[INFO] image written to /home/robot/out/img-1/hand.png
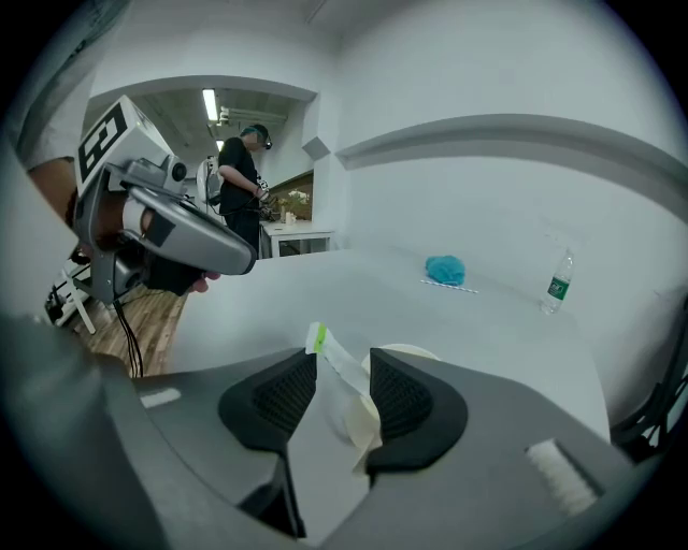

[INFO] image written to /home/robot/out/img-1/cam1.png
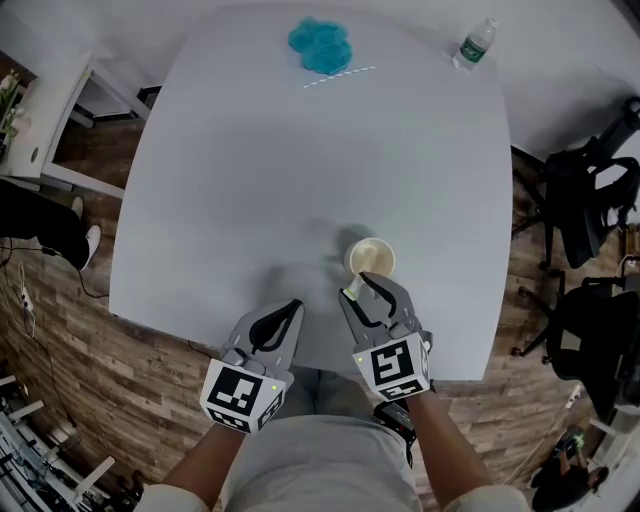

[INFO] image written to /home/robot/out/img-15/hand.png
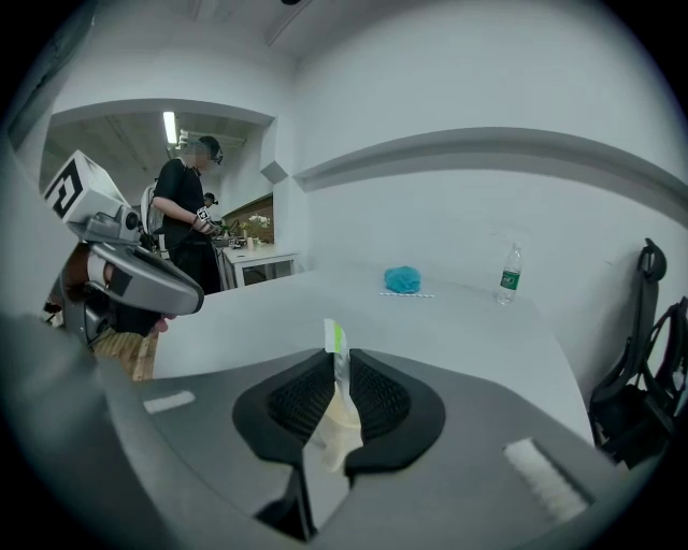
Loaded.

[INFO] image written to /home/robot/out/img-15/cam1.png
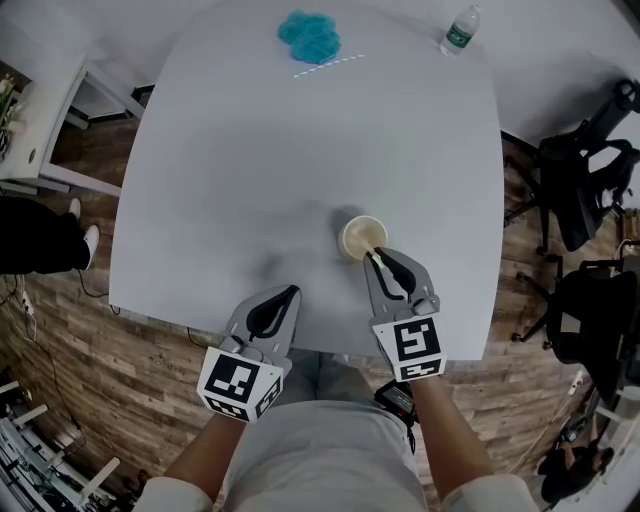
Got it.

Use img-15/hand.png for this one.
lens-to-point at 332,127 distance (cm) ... 94.6
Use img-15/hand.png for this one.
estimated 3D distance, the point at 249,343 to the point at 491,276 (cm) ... 97.9
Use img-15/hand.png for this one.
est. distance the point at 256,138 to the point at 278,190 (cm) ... 163.4
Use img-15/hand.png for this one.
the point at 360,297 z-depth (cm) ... 53.6
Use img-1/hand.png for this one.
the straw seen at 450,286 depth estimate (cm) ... 47.3
